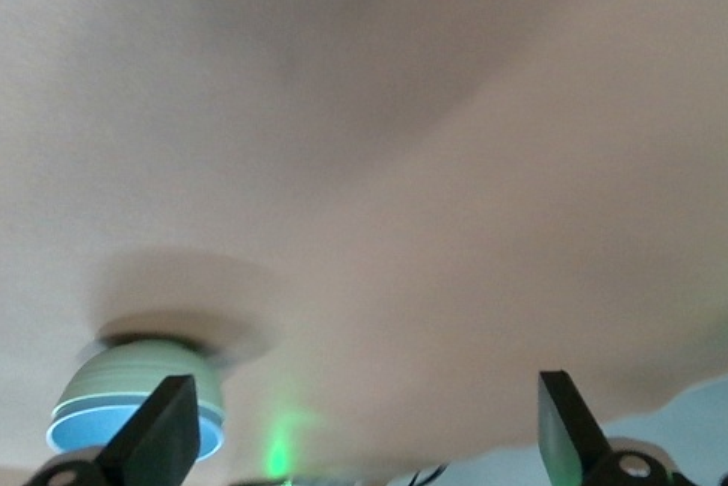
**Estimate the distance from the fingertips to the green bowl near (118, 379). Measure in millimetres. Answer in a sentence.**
I'd put it at 362 mm.

